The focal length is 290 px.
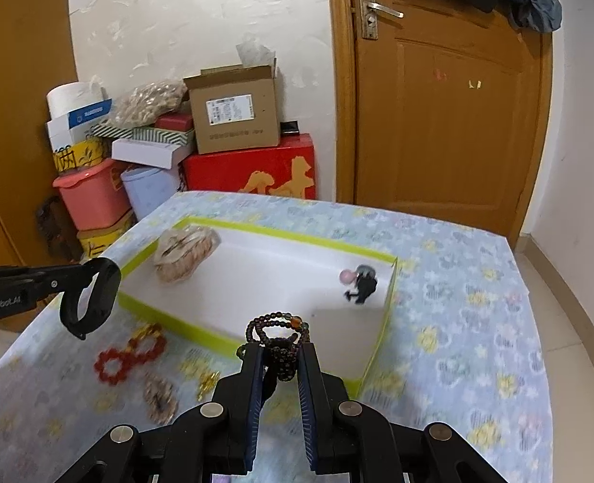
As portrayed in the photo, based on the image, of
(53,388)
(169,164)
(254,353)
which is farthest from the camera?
(169,164)

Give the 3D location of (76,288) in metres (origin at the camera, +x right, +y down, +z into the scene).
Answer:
(-0.175, 0.032, 0.184)

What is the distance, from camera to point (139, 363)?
0.738 feet

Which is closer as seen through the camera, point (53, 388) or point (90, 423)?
point (90, 423)

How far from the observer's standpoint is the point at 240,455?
5.4 centimetres

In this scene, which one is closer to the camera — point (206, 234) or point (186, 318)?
point (186, 318)

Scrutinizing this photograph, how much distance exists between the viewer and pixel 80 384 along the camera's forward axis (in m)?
0.199

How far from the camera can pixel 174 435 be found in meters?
0.054

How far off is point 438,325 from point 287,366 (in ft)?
0.648

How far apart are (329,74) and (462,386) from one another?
3.067 feet

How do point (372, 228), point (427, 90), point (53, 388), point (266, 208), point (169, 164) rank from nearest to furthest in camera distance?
1. point (53, 388)
2. point (372, 228)
3. point (266, 208)
4. point (169, 164)
5. point (427, 90)

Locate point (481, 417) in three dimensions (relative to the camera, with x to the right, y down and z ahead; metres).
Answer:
(0.152, 0.133, 0.169)

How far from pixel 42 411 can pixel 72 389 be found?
0.045 meters

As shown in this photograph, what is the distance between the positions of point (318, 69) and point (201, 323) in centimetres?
88.0

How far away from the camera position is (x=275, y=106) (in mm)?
778

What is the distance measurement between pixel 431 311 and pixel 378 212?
0.657ft

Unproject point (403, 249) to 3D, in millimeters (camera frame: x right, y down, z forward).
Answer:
(134, 8, 355)

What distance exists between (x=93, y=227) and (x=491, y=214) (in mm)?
1553

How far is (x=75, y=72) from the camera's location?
2.468 feet

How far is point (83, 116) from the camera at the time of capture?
0.704m

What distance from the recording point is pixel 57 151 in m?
0.681

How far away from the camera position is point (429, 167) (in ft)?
3.240

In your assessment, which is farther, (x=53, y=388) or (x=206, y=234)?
(x=206, y=234)
